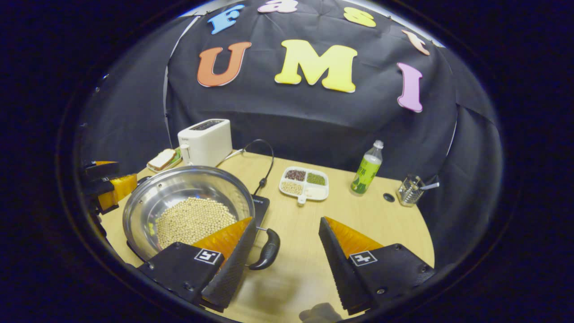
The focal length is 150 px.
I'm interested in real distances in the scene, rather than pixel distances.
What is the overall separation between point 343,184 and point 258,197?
33.0 centimetres

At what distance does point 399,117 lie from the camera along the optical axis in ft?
1.675

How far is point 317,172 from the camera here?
0.531 m

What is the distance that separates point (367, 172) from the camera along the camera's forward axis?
15.56 inches

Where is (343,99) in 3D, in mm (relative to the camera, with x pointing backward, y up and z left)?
(-535, 329, -244)

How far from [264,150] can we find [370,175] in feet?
1.610

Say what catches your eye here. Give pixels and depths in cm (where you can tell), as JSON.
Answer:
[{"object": "pot", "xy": [179, 179], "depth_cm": 26.1}, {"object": "cooktop", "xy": [261, 204], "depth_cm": 31.4}, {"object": "wire holder", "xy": [410, 190]}, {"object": "green bottle", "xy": [367, 168], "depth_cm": 39.2}]

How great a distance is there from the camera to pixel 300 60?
47.6 cm

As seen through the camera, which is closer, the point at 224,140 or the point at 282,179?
the point at 282,179

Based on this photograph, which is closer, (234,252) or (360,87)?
(234,252)

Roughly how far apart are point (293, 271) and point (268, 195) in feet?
0.830

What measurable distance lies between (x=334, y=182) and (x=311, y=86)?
46.7 centimetres

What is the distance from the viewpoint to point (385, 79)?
0.437 meters

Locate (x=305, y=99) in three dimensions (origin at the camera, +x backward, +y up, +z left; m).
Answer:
(-0.560, 0.326, -0.075)

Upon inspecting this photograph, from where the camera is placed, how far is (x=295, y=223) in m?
0.336

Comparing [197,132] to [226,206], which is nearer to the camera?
[226,206]

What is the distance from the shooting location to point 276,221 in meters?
0.333

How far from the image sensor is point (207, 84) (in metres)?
0.533
